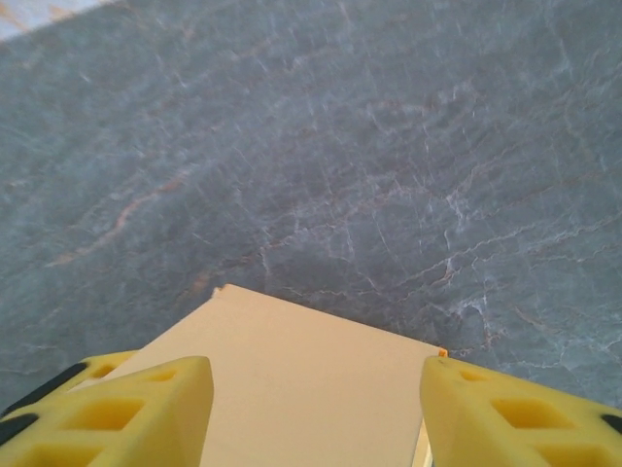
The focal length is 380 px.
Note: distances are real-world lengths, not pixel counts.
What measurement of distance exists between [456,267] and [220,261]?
18.3 centimetres

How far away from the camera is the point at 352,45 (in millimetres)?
321

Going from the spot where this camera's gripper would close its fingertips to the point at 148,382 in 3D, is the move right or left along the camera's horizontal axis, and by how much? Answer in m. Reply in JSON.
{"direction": "left", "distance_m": 0.034}

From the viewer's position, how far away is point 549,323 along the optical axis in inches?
8.98

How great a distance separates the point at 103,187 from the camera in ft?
1.246

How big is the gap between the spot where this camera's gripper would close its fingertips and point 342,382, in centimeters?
11.2

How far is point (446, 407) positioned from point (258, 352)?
0.153 m

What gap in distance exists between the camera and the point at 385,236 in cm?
27.4

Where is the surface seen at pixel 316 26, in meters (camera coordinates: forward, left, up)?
(0.338, -0.001, 0.182)

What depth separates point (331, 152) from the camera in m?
0.304

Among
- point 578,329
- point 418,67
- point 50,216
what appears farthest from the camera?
point 50,216

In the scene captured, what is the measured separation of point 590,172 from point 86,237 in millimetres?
423

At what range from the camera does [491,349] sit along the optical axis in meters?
0.235

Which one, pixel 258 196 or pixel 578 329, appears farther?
pixel 258 196

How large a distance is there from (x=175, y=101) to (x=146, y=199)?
0.102 metres

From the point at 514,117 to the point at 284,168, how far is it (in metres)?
0.175

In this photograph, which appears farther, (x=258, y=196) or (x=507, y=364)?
(x=258, y=196)

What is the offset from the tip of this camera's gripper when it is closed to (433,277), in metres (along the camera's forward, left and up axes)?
(0.163, -0.080, 0.003)

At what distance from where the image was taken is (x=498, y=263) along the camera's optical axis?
0.804 ft

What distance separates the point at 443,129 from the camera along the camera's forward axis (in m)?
0.278

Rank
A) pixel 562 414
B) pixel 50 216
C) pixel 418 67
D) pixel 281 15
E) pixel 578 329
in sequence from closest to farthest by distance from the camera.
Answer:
pixel 562 414 → pixel 578 329 → pixel 418 67 → pixel 281 15 → pixel 50 216

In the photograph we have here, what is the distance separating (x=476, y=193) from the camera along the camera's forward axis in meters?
0.260

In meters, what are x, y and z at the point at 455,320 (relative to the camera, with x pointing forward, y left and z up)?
(0.246, -0.091, -0.058)

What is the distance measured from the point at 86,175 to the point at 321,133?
256mm

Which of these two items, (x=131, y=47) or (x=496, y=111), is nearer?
(x=496, y=111)

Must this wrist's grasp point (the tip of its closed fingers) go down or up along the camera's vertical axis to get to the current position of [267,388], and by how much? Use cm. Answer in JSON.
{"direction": "down", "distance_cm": 4.6}

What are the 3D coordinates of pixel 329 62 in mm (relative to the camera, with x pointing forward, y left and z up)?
(325, -13, 144)
